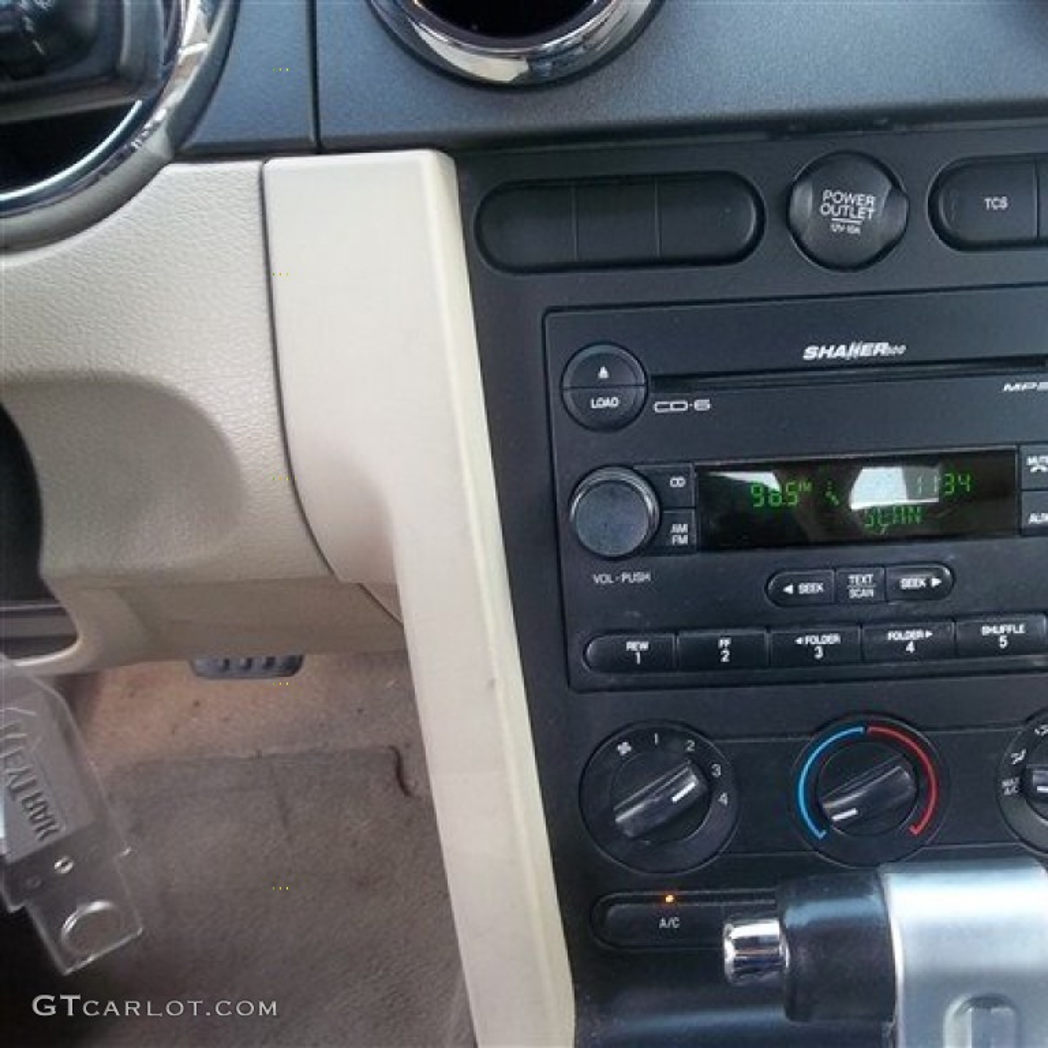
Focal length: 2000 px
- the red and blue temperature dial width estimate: 4.9 cm
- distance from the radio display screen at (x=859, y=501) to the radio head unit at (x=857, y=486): 0.5 cm
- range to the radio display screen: 63.7 cm
